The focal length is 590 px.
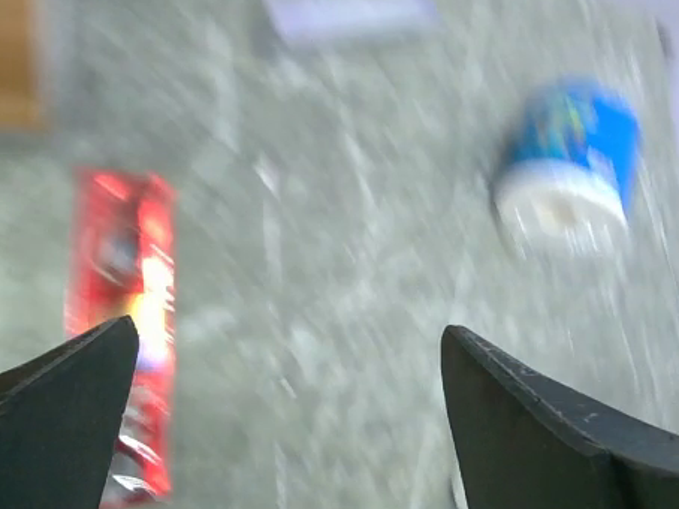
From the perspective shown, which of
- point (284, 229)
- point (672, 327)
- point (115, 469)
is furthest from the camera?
point (672, 327)

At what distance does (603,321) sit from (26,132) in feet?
1.92

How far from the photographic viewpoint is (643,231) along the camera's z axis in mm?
721

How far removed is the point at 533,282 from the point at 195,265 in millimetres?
351

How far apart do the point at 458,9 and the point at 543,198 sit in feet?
0.74

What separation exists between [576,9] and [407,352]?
1.628 ft

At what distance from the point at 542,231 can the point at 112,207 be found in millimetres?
398

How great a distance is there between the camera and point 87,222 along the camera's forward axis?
1.102ft

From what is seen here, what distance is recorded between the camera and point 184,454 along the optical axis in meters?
0.38

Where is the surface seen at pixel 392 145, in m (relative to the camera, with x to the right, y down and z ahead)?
(0.047, -0.097, 0.529)

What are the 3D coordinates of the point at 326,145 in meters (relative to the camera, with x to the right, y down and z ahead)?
(-0.011, -0.090, 0.490)

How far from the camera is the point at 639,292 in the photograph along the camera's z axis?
2.277 ft

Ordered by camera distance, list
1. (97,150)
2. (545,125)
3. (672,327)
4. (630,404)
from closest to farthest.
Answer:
1. (97,150)
2. (545,125)
3. (630,404)
4. (672,327)

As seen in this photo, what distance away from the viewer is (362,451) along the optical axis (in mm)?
458

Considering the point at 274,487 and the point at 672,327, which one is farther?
the point at 672,327

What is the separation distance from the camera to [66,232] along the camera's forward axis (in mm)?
367

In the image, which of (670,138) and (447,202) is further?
(670,138)

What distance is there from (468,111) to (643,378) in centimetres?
36.3

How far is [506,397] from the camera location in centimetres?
10.0

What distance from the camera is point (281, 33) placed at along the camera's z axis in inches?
17.03

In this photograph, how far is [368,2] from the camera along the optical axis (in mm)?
483

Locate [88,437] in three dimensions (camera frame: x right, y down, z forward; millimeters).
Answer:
(-51, 38, 116)

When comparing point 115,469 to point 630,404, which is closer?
point 115,469
